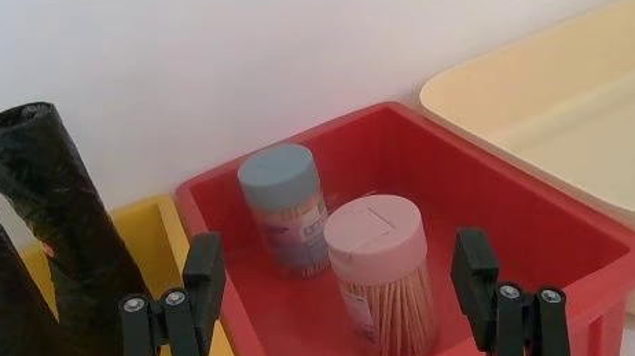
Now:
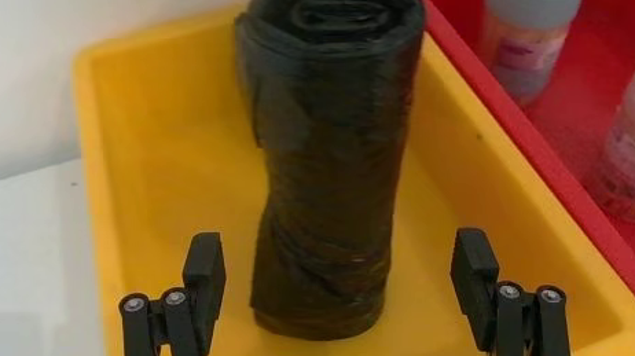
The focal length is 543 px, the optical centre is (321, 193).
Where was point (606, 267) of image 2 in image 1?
out of view
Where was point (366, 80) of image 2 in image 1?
out of view
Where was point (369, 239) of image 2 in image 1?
out of view
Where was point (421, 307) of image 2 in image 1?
out of view
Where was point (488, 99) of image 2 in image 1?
hidden
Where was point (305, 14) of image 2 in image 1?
out of view
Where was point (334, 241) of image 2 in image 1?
out of view
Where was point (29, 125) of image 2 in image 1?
out of view
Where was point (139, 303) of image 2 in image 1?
on the gripper
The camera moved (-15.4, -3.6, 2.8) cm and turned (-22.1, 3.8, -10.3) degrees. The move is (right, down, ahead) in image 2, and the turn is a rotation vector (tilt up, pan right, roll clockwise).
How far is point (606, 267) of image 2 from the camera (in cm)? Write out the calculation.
Match in image 1: out of view, so can't triangulate
Estimated depth: about 19.6 cm
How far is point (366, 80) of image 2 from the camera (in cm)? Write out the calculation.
Match in image 1: out of view, so can't triangulate
Estimated depth: about 13.7 cm
